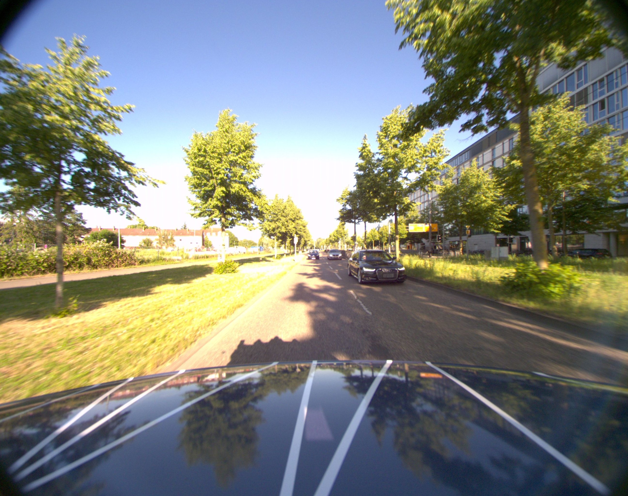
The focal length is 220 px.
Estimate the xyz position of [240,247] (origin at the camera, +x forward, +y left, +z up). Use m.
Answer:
(60.14, 20.23, 0.83)

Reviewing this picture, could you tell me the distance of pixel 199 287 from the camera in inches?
400

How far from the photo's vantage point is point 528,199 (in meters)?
5.39

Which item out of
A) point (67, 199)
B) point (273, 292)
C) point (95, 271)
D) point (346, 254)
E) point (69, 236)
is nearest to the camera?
point (67, 199)

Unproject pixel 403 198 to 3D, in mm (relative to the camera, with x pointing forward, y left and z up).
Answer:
(18326, -7351, 4341)

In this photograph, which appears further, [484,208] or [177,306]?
[484,208]

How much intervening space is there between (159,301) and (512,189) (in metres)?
23.8

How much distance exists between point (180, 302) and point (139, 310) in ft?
3.61

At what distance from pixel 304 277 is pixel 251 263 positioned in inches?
535

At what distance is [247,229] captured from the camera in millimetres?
18244

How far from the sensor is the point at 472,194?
884 inches

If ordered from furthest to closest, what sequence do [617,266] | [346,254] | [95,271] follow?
[346,254]
[95,271]
[617,266]

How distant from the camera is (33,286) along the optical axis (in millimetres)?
10333

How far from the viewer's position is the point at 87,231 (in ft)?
238

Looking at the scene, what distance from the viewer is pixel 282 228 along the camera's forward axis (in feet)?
107

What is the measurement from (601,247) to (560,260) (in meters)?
32.0

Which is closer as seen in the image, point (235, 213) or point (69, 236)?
point (235, 213)

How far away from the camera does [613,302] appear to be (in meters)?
4.81

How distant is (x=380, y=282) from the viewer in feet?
34.4

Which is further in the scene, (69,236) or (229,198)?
(69,236)

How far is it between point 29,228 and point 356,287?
3598 inches

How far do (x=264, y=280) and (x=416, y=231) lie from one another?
2277 inches

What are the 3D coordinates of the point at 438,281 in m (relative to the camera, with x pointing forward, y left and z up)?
(8.62, -4.82, -1.22)
